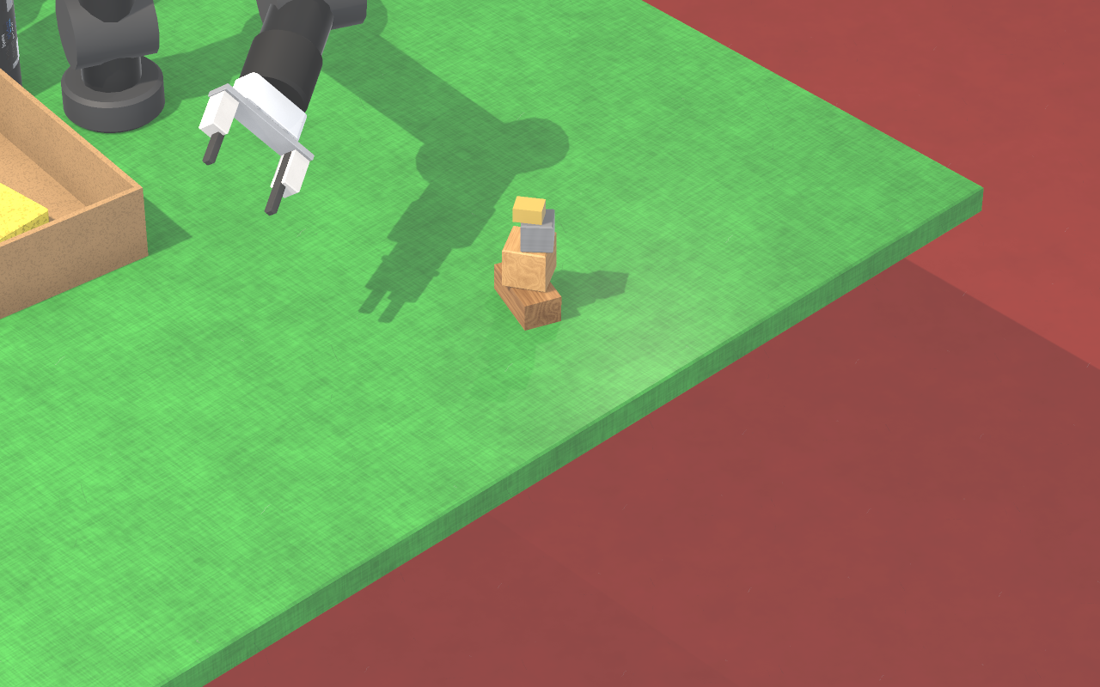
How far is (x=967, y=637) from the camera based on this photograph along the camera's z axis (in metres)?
3.980

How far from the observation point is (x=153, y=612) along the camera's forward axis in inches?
110.99

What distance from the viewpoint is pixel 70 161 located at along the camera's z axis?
3243 millimetres

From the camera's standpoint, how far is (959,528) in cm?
412.8

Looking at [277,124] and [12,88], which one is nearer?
[277,124]

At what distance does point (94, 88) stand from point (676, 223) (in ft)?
1.872

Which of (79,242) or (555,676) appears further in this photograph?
(555,676)

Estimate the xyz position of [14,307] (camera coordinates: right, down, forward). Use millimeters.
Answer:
(-472, -32, 3126)

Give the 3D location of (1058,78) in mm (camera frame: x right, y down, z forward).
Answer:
(699, -364, 4881)

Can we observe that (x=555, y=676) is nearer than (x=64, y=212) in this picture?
No

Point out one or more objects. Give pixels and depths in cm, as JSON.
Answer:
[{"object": "block", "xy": [539, 234], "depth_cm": 308.0}]

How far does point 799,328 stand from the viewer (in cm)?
443.0

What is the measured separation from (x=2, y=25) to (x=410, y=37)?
1.341ft

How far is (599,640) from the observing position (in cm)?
397.4

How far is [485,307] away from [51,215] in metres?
0.420

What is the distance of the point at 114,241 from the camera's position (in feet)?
10.379

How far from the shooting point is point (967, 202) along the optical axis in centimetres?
328.2

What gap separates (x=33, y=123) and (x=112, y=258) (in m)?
0.187
